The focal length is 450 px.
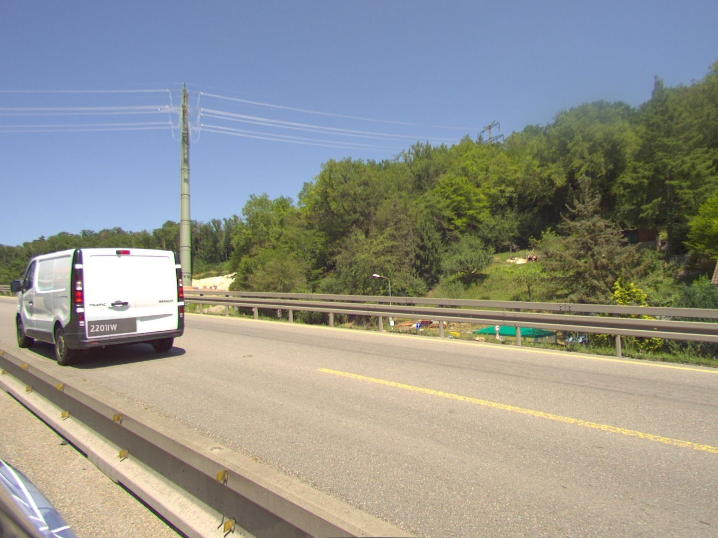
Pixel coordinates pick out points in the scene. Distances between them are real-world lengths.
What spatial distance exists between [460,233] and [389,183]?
16.1 m

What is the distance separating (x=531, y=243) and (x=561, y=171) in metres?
11.0

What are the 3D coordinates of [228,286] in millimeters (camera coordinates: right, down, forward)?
(-2244, 288, 7821)

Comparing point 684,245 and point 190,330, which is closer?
point 190,330

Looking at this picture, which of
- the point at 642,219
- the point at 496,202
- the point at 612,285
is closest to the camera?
the point at 612,285

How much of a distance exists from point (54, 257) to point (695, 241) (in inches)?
1888

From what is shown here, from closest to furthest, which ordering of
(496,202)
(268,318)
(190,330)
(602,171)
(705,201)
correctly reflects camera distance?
(190,330), (268,318), (705,201), (602,171), (496,202)

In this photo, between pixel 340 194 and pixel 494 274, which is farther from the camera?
pixel 340 194

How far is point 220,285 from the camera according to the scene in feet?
24.7

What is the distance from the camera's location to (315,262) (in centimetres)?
8016

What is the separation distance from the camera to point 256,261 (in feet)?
250

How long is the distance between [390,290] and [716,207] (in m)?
34.1

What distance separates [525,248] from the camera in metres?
66.9

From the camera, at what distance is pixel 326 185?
247ft

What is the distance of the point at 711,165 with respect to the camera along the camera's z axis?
167 ft

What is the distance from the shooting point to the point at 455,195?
70.5 m

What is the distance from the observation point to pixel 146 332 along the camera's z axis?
645 centimetres

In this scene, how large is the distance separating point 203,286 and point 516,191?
239 ft

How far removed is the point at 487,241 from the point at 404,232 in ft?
58.3

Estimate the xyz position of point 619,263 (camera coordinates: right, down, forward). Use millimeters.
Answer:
(16574, -358, 27782)

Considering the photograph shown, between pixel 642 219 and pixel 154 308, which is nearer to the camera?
pixel 154 308

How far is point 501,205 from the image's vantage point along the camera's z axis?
72127 millimetres

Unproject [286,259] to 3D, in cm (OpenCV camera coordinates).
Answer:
(-1106, -142, 6994)
